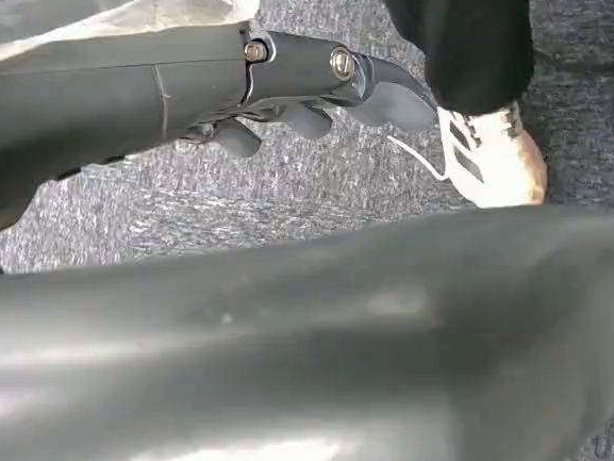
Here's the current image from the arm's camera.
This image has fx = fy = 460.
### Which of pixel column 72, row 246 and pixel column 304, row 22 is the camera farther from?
Pixel column 72, row 246

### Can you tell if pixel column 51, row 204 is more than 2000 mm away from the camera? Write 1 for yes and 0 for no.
0

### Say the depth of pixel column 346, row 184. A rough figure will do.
702 mm

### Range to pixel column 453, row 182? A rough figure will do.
632 mm

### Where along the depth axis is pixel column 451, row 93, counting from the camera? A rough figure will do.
504 mm

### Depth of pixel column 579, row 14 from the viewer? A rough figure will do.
612 mm

